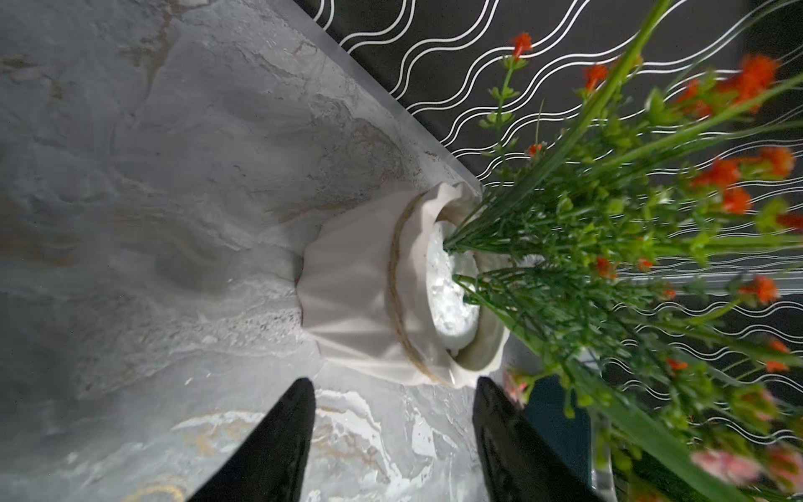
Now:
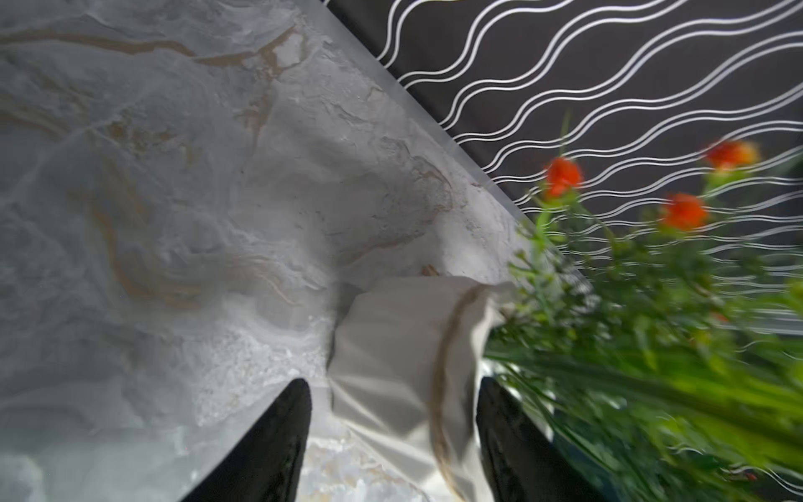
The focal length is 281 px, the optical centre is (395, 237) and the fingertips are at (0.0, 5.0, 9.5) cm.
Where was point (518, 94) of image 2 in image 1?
[464, 55]
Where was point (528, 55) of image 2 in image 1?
[468, 8]
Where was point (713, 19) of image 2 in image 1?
out of view
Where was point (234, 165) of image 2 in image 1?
[121, 107]
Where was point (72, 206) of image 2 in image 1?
out of view
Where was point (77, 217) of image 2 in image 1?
out of view
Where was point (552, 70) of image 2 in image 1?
[493, 24]
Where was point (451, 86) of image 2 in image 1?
[395, 50]
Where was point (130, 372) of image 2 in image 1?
out of view
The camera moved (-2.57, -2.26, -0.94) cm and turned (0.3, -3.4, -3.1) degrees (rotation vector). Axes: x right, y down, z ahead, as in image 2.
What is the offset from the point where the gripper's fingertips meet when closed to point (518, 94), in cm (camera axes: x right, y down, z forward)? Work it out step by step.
In image 1: (464, 55)
Lens distortion: small
Corrected for the turn = (464, 55) rotated by (-0.3, 3.4, 3.1) degrees = (492, 58)
Shift in y = 58 - 94 = -36 px
Pixels from centre = 58 - 237 = -179 px
Depth = (focal length * move down - pixels from centre * move ahead) / shift = (281 * (-2.26) - (-179) * (-0.94)) / (-36) = (-635.06 - 168.26) / (-36) = -803.32 / (-36) = 22.3 cm
Right of the camera ~ 9.8 cm
Down from the camera ~ -10.7 cm
From the fingertips = (right, down, depth) - fingertips = (9.8, -10.7, 22.3) - (0.0, 5.0, 9.5) = (9.8, -15.7, 12.8) cm
Would closing now pinch that exact spot? no
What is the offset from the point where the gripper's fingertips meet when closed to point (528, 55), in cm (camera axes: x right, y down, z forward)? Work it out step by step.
In image 1: (468, 8)
Lens distortion: small
Corrected for the turn = (468, 8) rotated by (-0.3, 3.4, 3.1) degrees = (498, 11)
Shift in y = 11 - 55 = -44 px
Pixels from centre = 11 - 237 = -226 px
Depth = (focal length * move down - pixels from centre * move ahead) / shift = (281 * (-2.26) - (-226) * (-0.94)) / (-44) = (-635.06 - 212.44) / (-44) = -847.5 / (-44) = 19.3 cm
Right of the camera ~ 9.1 cm
Down from the camera ~ -11.8 cm
From the fingertips = (right, down, depth) - fingertips = (9.1, -11.8, 19.3) - (0.0, 5.0, 9.5) = (9.1, -16.8, 9.8) cm
Would closing now pinch that exact spot? no
